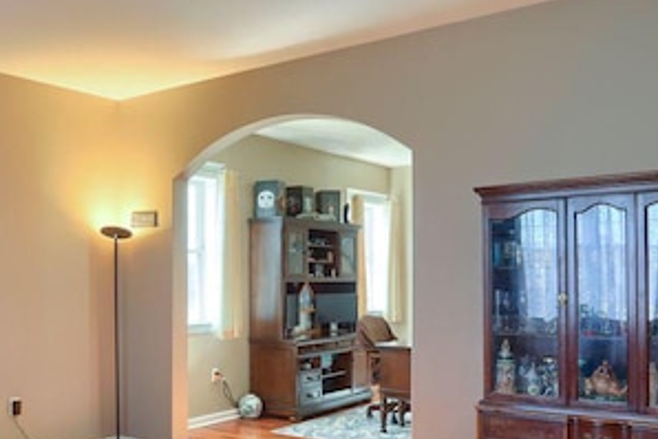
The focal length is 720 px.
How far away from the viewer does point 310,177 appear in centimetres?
788

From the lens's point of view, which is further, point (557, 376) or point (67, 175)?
point (67, 175)

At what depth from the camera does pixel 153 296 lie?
17.0 ft

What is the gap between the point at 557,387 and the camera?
3521mm

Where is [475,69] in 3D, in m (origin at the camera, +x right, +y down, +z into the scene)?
(0.73, -0.77, 4.10)

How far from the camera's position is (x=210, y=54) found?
4443 millimetres

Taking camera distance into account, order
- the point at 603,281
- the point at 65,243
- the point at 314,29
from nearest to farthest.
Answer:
the point at 603,281 < the point at 314,29 < the point at 65,243

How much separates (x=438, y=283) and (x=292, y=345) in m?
2.81

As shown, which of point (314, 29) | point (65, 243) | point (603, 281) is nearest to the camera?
point (603, 281)

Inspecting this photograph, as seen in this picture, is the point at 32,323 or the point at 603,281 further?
the point at 32,323

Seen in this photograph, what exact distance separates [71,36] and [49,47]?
0.82ft

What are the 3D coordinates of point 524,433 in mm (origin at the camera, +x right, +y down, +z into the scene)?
(882, 1000, 3495)

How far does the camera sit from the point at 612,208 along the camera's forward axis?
3471mm

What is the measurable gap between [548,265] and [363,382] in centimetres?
449

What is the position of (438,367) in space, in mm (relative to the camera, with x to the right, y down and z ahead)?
(577, 817, 4073)

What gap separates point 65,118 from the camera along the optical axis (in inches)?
198

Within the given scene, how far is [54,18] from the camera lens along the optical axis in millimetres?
3704

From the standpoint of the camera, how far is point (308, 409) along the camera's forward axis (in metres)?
6.70

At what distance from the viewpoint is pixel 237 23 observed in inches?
155

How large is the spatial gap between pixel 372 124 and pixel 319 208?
3.27 meters

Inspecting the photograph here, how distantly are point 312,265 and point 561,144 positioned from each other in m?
3.86

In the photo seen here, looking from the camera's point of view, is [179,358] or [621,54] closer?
[621,54]

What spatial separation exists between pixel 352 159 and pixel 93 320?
4.29 meters
